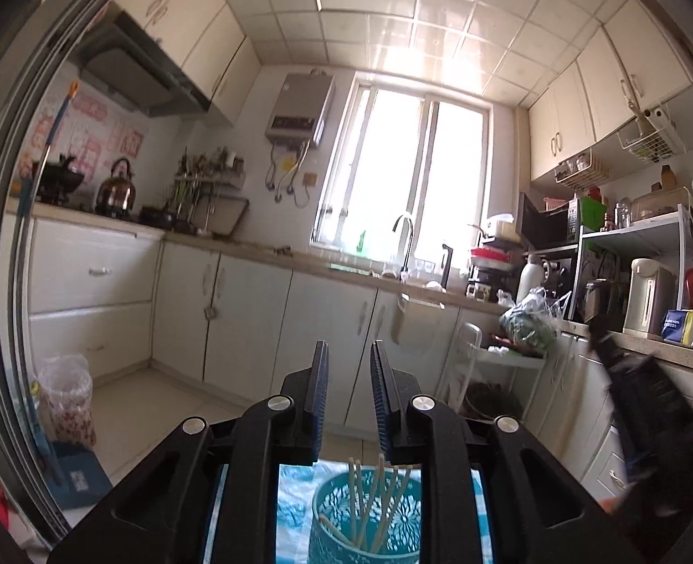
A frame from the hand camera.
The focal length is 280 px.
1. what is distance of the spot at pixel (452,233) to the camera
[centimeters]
Its depth is about 173.8cm.
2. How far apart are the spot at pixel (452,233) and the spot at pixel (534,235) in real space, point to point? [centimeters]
It comes to 55.8cm.
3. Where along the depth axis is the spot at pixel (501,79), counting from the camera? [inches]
I'd estimate 53.1in.
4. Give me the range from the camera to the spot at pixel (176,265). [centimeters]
Maybe 122.1cm.
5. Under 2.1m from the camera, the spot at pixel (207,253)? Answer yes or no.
Yes
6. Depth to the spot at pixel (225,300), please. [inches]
Close to 47.7in.
